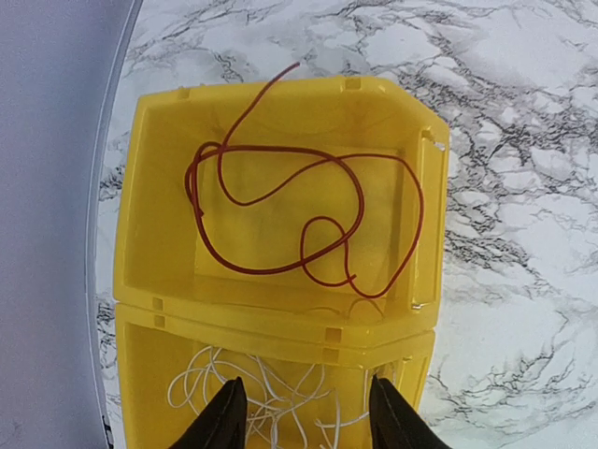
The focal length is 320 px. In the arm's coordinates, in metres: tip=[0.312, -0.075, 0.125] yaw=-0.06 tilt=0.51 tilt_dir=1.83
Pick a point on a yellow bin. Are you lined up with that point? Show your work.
Yellow bin: pixel (280, 323)
Where the gripper would land: (323, 356)
Gap right in the image: about -0.019 m
Gap up in the image: about 0.015 m
Image right, in the arm's axes = (cos(yaw), sin(yaw)) = (cos(-0.06), sin(-0.06)) = (0.998, -0.060)
Image up, in the arm's axes = (-sin(yaw), cos(yaw)) = (0.060, 0.998)
Move = gap right * image right + gap up * image up = -0.019 * (0.998, -0.060) + 0.015 * (0.060, 0.998) = (-0.018, 0.016) m
New position = tip + move = (0.312, -0.075) + (-0.018, 0.016) = (0.294, -0.059) m
Length of the move = sqrt((-0.018)^2 + 0.016^2) = 0.024 m
Lined up (within 0.02 m)? 0.024 >= 0.02, so no
